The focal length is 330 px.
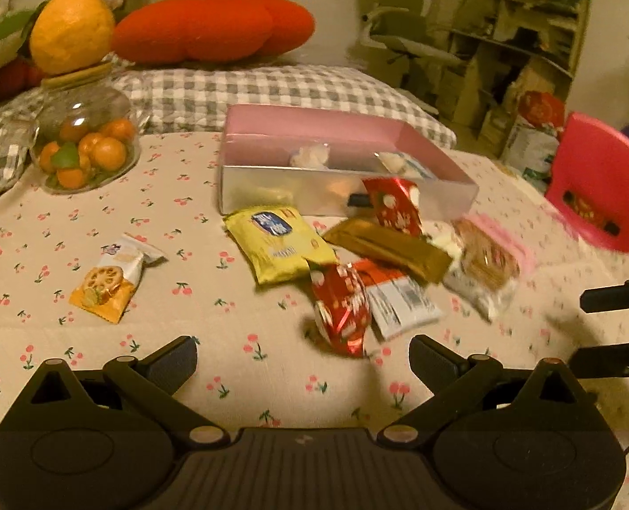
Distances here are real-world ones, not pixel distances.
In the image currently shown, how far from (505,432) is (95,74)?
1.267ft

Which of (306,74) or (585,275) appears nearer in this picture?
(585,275)

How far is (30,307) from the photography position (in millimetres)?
167

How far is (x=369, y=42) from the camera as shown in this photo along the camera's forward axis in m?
1.692

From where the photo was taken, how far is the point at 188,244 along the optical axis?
0.802 ft

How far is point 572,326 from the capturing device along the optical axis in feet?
0.768

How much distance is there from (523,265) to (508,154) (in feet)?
5.690

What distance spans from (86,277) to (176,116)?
0.292 m

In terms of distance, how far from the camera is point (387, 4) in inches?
60.88

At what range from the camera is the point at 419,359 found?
0.124 m

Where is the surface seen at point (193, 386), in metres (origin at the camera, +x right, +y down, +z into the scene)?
(-0.065, 0.071, 0.158)

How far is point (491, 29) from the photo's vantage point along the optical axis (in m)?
1.858

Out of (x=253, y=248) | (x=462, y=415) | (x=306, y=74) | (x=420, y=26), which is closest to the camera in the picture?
(x=462, y=415)

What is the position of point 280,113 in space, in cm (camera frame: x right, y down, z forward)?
(-4.4, -18.9, 41.0)

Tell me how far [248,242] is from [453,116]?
7.864ft

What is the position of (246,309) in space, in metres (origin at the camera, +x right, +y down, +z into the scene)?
(-0.044, 0.035, 0.206)

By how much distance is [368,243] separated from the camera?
0.250m

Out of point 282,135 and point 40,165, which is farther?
point 282,135

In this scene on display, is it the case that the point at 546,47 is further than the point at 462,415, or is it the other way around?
the point at 546,47

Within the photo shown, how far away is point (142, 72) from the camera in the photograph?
0.401 m

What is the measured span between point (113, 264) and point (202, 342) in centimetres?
8.7

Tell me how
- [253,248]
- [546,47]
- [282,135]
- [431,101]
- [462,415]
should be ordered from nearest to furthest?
[462,415]
[253,248]
[282,135]
[546,47]
[431,101]

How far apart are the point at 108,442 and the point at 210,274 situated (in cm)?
18.1
